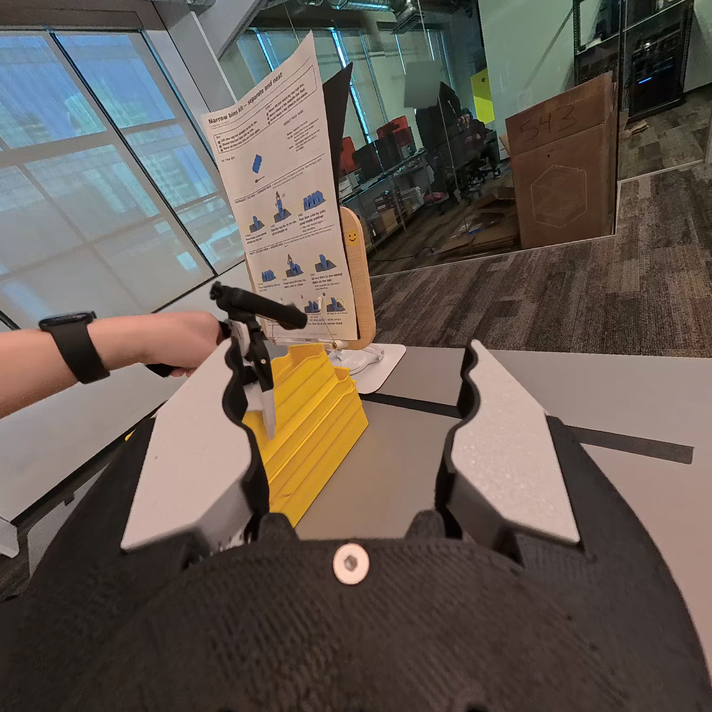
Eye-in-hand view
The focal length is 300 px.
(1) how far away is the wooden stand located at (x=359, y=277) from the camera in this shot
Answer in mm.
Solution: 480 millimetres
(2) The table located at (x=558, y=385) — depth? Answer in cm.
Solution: 45.3 centimetres
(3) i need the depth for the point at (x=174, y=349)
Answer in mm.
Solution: 307 millimetres
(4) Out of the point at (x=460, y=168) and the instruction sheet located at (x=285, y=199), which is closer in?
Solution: the instruction sheet located at (x=285, y=199)
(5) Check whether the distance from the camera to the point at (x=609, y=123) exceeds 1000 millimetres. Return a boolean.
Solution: true
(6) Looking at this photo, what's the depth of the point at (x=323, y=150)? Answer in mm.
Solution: 447 millimetres
